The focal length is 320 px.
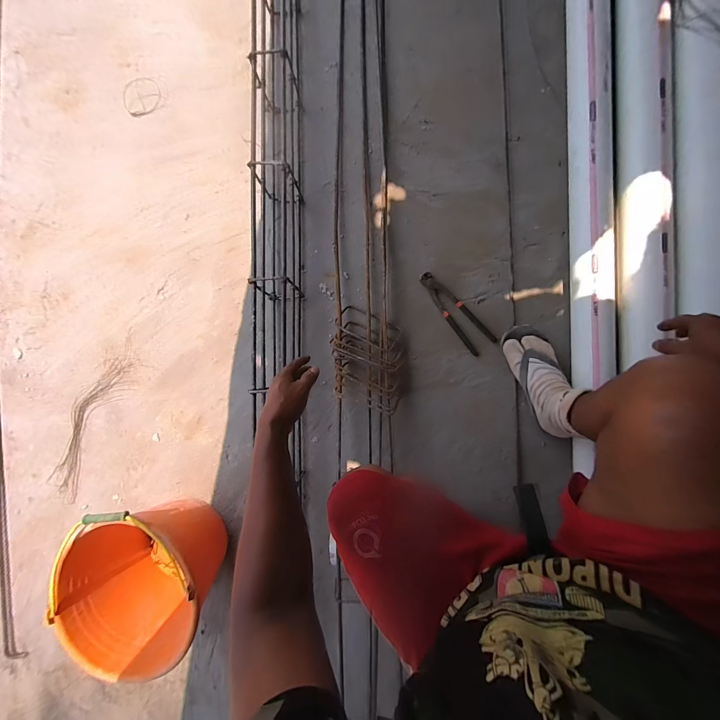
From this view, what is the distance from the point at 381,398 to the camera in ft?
2.47

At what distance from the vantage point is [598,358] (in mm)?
692

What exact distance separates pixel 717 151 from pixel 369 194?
739mm

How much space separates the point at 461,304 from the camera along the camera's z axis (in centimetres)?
78.3

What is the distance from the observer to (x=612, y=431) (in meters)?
0.37

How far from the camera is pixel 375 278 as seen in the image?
82.4 cm

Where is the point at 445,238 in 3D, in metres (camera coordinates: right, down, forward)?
(0.215, -0.303, 0.807)

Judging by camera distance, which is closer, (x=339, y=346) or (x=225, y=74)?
(x=339, y=346)

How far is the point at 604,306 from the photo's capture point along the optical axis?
686mm

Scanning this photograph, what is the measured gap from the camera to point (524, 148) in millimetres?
779

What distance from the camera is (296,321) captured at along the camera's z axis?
806 millimetres

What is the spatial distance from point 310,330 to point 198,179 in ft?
1.66

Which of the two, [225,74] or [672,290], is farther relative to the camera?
[225,74]

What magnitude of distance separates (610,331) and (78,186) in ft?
4.64

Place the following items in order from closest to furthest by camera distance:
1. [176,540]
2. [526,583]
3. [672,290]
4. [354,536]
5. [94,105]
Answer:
[526,583] → [354,536] → [672,290] → [176,540] → [94,105]

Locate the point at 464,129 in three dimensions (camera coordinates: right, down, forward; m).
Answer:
(0.260, -0.572, 0.801)

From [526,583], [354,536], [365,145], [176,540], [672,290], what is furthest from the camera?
[365,145]

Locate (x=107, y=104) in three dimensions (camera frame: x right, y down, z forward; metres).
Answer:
(-0.698, -0.706, 0.892)

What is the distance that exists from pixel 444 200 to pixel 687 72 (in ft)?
1.76

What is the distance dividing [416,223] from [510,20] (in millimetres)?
554

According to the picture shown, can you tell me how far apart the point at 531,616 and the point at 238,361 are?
773 millimetres

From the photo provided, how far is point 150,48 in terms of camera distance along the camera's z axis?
2.899ft

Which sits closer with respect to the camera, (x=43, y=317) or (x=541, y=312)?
(x=541, y=312)
